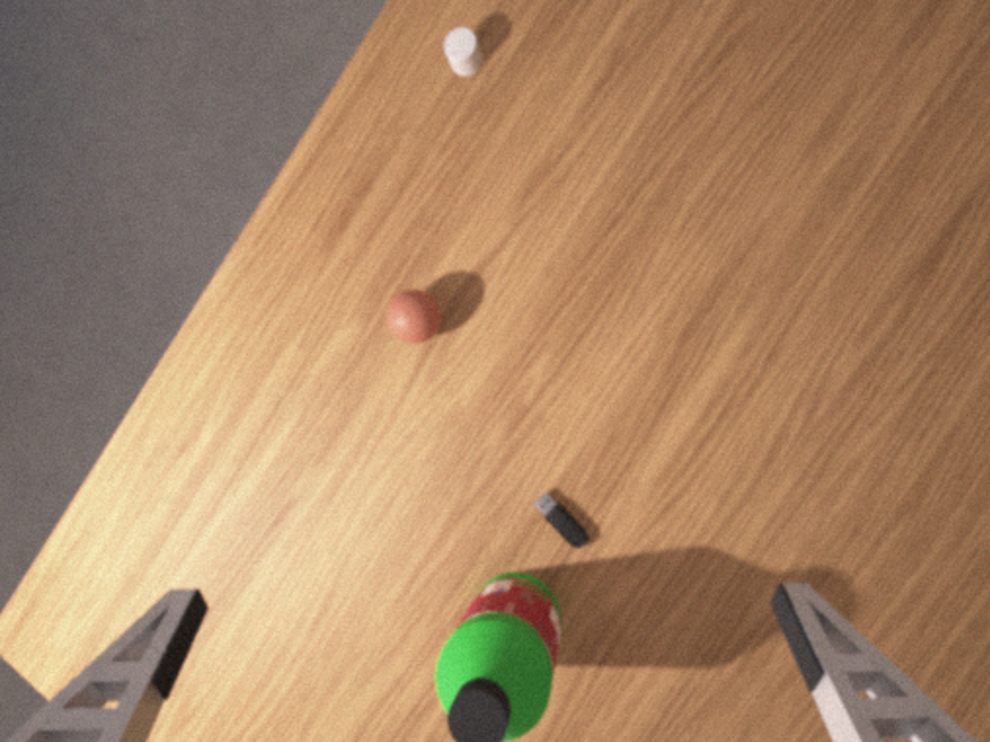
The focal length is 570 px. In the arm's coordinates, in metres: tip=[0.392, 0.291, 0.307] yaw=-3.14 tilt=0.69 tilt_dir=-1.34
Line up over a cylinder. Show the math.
Cylinder: pixel (463, 51)
Going straight down, the gripper lands at: (570, 454)
Offset right in the picture ≈ -0.076 m
Offset up in the picture ≈ 0.297 m
Picture right, in the arm's axes = (cos(yaw), sin(yaw)) = (cos(-3.14), sin(-3.14)) = (-1.000, -0.002)
Picture up, in the arm's axes = (-sin(yaw), cos(yaw)) = (0.002, -1.000)
Move = offset right × picture right + offset up × picture up = -0.076 × (-1.000, -0.002) + 0.297 × (0.002, -1.000) = (0.077, -0.297) m
Goal = tip + move = (0.392, 0.291) + (0.077, -0.297) = (0.469, -0.006) m
Distance to move = √(0.077² + (-0.297)²) = 0.307 m
Already lined up (within 0.02 m)? 0.307 ≥ 0.02, so no
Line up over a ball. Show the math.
Ball: pixel (414, 317)
Going straight down, the gripper lands at: (570, 454)
Offset right in the picture ≈ -0.106 m
Offset up in the picture ≈ 0.097 m
Picture right, in the arm's axes = (cos(yaw), sin(yaw)) = (cos(-3.14), sin(-3.14)) = (-1.000, -0.002)
Picture up, in the arm's axes = (-sin(yaw), cos(yaw)) = (0.002, -1.000)
Move = offset right × picture right + offset up × picture up = -0.106 × (-1.000, -0.002) + 0.097 × (0.002, -1.000) = (0.106, -0.097) m
Goal = tip + move = (0.392, 0.291) + (0.106, -0.097) = (0.498, 0.194) m
Distance to move = √(0.106² + (-0.097)²) = 0.144 m
Already lined up (within 0.02 m)? 0.144 ≥ 0.02, so no
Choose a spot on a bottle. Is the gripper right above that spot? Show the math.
Bottle: pixel (500, 662)
Going straight down, the gripper lands at: (570, 454)
Offset right in the picture ≈ -0.032 m
Offset up in the picture ≈ -0.101 m
Picture right, in the arm's axes = (cos(yaw), sin(yaw)) = (cos(-3.14), sin(-3.14)) = (-1.000, -0.002)
Picture up, in the arm's axes = (-sin(yaw), cos(yaw)) = (0.002, -1.000)
Move = offset right × picture right + offset up × picture up = -0.032 × (-1.000, -0.002) + (-0.101) × (0.002, -1.000) = (0.032, 0.101) m
Goal = tip + move = (0.392, 0.291) + (0.032, 0.101) = (0.424, 0.392) m
Distance to move = √(0.032² + 0.101²) = 0.106 m
Lined up (within 0.02 m)? 0.106 ≥ 0.02, so no
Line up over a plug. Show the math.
Plug: pixel (563, 522)
Going straight down, the gripper lands at: (570, 454)
Offset right in the picture ≈ -0.005 m
Offset up in the picture ≈ -0.047 m
Picture right, in the arm's axes = (cos(yaw), sin(yaw)) = (cos(-3.14), sin(-3.14)) = (-1.000, -0.002)
Picture up, in the arm's axes = (-sin(yaw), cos(yaw)) = (0.002, -1.000)
Move = offset right × picture right + offset up × picture up = -0.005 × (-1.000, -0.002) + (-0.047) × (0.002, -1.000) = (0.005, 0.047) m
Goal = tip + move = (0.392, 0.291) + (0.005, 0.047) = (0.397, 0.338) m
Distance to move = √(0.005² + 0.047²) = 0.047 m
Already lined up (within 0.02 m)? 0.047 ≥ 0.02, so no
